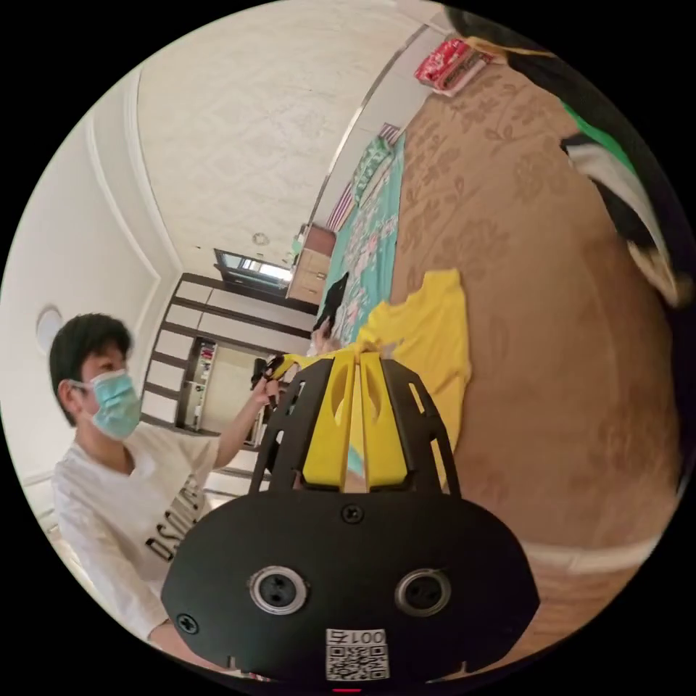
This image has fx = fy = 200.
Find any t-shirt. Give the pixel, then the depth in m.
column 435, row 341, 0.49 m
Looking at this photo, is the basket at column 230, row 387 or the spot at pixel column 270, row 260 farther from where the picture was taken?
no basket in view
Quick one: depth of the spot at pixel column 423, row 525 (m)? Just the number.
0.04
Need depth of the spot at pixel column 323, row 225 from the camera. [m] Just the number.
2.36
